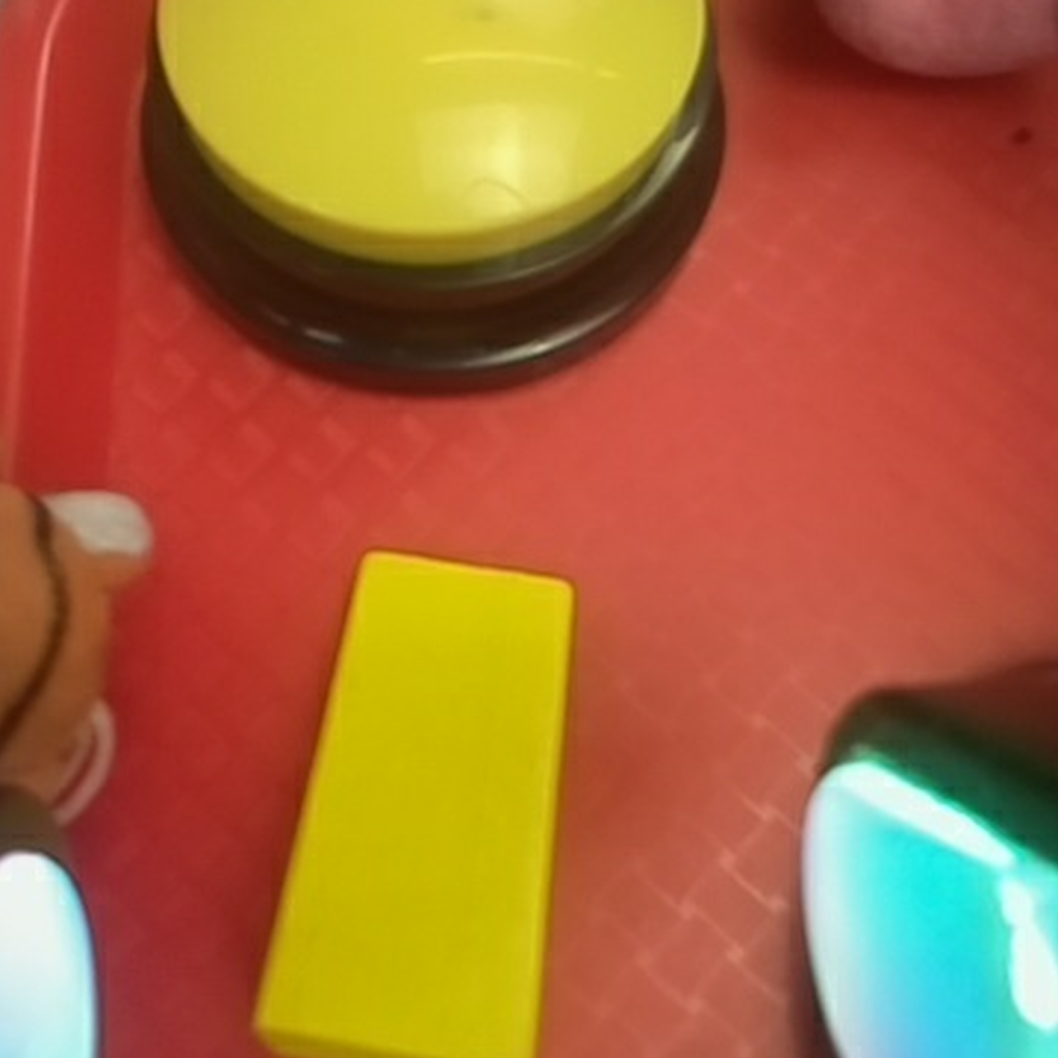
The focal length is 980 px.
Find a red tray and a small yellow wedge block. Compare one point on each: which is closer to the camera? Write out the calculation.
Red tray: at (941, 419), depth ≈ 14.1 cm
Small yellow wedge block: at (405, 968), depth ≈ 10.0 cm
Compare the depths: 10.0 < 14.1
Answer: small yellow wedge block
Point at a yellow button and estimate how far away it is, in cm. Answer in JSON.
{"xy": [431, 25], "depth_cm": 11.4}
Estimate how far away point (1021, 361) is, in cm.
14.4
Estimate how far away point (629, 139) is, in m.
0.114
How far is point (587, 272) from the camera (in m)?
0.126
